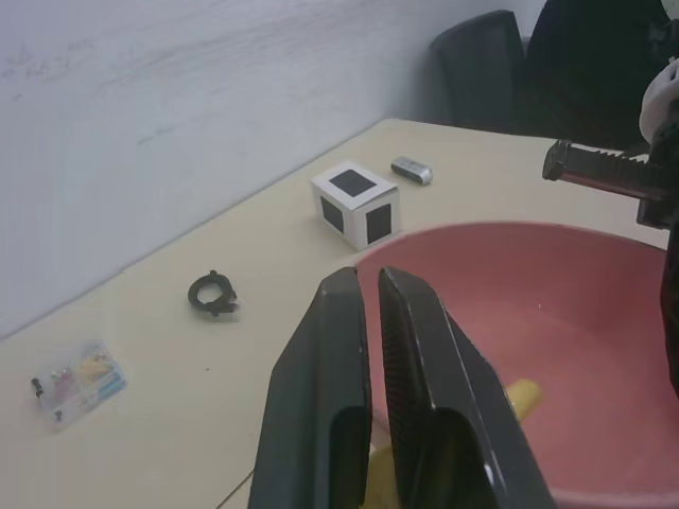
Subtracting the depth of the bowl seen at 552,319 from that of the spot at pixel 373,246 gives 21 centimetres.
Subtracting the depth of the spot at pixel 559,350 from that of the spot at pixel 75,133 gives 22 centimetres.
Subtracting the depth of the spot at pixel 272,383 from that of the spot at pixel 128,128 gives 47 centimetres.
Subtracting the depth of the spot at pixel 429,367 from that of the spot at pixel 377,70 gives 75 centimetres.
The straight-line distance between the bowl seen at 552,319 and the spot at pixel 373,246 is 24 centimetres.
